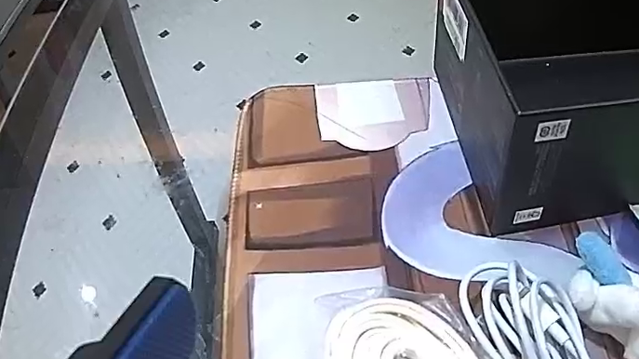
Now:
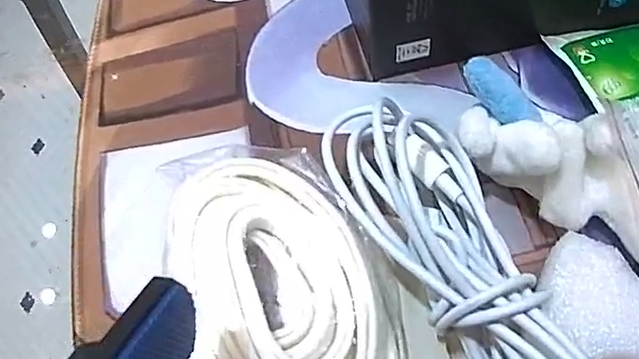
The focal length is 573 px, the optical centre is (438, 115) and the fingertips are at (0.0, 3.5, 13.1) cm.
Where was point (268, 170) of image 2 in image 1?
[412, 310]
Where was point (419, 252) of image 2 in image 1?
out of view
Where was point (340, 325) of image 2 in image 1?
out of view
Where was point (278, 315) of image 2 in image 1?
out of view
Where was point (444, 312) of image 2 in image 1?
out of view
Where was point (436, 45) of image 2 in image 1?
[547, 212]
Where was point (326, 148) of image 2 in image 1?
[463, 297]
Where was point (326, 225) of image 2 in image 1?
[460, 358]
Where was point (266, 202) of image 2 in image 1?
[411, 336]
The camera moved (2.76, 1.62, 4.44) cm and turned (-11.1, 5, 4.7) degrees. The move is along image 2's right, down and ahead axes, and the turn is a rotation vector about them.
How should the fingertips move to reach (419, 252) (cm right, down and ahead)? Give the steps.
Match in image 1: out of view, so can't triangulate
Depth ≈ 14.1 cm
Right of the camera = (x − centre x) × depth / focal length = (419 − 438) × 14.1 / 573 = -0.5 cm
Down from the camera = (y − centre y) × depth / focal length = (252 − 115) × 14.1 / 573 = 3.4 cm
From the fingertips = (right, down, depth) − fingertips = (-0.5, 3.4, 14.1) − (0.0, 3.5, 13.1) = (-0.5, -0.1, 1.0) cm
Is that point where the fingertips would close? maybe
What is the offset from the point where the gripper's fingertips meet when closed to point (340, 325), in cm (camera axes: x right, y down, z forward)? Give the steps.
Match in image 1: out of view, so can't triangulate
Depth ≈ 14.3 cm
Right of the camera ≈ -2.6 cm
Down from the camera ≈ 5.6 cm
From the fingertips = (right, down, depth) − fingertips = (-2.6, 5.6, 14.3) − (0.0, 3.5, 13.1) = (-2.6, 2.1, 1.2) cm
Is that point where the fingertips would close? no
